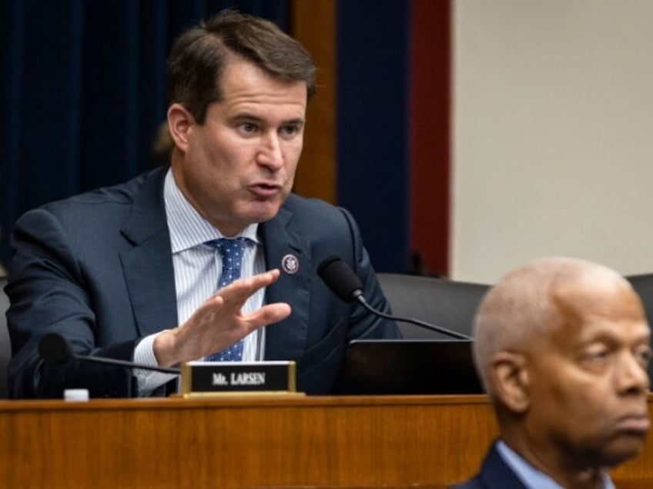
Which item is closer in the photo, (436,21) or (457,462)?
(457,462)

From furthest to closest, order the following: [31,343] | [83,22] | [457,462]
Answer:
[83,22]
[31,343]
[457,462]

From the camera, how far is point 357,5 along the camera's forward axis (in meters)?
9.64

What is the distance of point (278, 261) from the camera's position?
617 cm

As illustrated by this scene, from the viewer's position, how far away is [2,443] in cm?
411

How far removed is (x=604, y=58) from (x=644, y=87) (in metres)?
0.17

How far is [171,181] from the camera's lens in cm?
625

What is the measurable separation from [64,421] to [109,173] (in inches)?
182

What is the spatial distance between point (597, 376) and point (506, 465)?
0.13m

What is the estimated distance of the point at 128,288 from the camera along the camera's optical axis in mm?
5853

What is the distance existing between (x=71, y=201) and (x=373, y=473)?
1.89m

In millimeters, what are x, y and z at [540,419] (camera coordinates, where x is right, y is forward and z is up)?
(225, 3104, -184)

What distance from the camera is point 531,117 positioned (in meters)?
9.96

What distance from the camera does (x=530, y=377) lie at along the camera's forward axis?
3.09 meters

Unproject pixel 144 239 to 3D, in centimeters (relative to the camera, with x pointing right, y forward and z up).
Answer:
(-37, 599, 1)

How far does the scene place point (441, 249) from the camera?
9.88 meters

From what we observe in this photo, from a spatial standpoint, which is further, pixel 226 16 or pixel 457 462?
pixel 226 16

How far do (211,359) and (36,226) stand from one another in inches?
17.7

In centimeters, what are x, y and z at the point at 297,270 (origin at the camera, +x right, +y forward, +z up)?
(-6, 620, -5)

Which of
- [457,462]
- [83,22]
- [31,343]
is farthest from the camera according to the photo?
[83,22]

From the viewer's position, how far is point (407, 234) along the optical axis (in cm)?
966

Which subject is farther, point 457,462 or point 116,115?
point 116,115

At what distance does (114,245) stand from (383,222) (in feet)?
12.1
